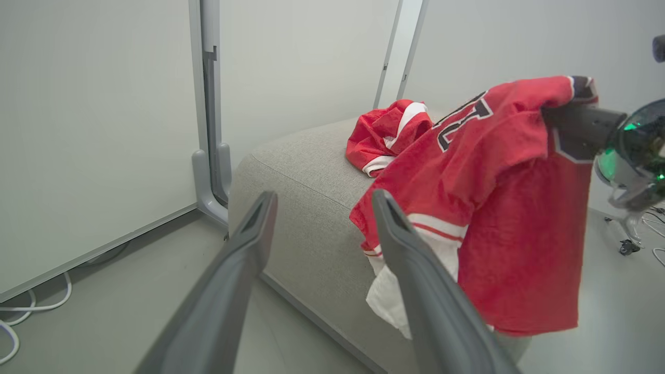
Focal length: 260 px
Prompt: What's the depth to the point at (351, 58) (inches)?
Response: The depth is 43.0in.

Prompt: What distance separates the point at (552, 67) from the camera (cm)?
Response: Roughly 96.3cm.

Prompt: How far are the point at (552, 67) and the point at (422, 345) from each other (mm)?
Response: Just about 1326mm.

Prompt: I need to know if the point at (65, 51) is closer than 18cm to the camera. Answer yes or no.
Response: No

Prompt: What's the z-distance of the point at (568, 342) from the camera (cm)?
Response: Roughly 57.3cm from the viewpoint.

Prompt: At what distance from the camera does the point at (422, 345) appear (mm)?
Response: The point at (422, 345) sits about 60mm away.

